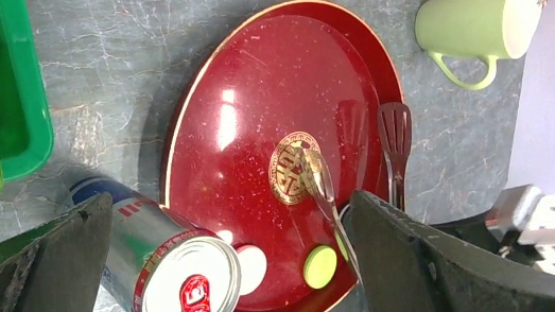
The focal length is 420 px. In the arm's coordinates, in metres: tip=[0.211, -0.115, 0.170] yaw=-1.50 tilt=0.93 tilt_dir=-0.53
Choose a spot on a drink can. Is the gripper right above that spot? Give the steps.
Drink can: pixel (173, 274)
Going straight down, the gripper lands at: (86, 147)
Error right in the picture ≈ -0.007 m (measured parallel to the ground, though from here the point appears right of the landing spot)
Error up in the picture ≈ -0.039 m
Picture right, in the arm's axes = (cos(yaw), sin(yaw)) = (cos(-1.50), sin(-1.50)) = (0.071, -0.997)
Picture up, in the arm's axes = (-sin(yaw), cos(yaw)) = (0.997, 0.071)
Move = error right · picture right + error up · picture up = -0.007 · (0.071, -0.997) + (-0.039) · (0.997, 0.071) = (-0.039, 0.004) m
Target = tip + move = (0.211, -0.115) + (-0.039, 0.004) = (0.172, -0.111) m
Length of the move = √((-0.039)² + 0.004²) = 0.039 m
Lined up (within 0.02 m)? 0.039 ≥ 0.02, so no
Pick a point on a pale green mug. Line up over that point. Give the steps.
Pale green mug: pixel (487, 21)
Going straight down, the gripper lands at: (86, 147)
Error right in the picture ≈ 0.378 m
Error up in the picture ≈ 0.105 m
Picture right, in the arm's axes = (cos(yaw), sin(yaw)) = (cos(-1.50), sin(-1.50)) = (0.071, -0.997)
Picture up, in the arm's axes = (-sin(yaw), cos(yaw)) = (0.997, 0.071)
Move = error right · picture right + error up · picture up = 0.378 · (0.071, -0.997) + 0.105 · (0.997, 0.071) = (0.132, -0.369) m
Target = tip + move = (0.211, -0.115) + (0.132, -0.369) = (0.343, -0.484) m
Length of the move = √(0.132² + (-0.369)²) = 0.392 m
Lined up before the move (within 0.02 m)? 0.392 ≥ 0.02, so no
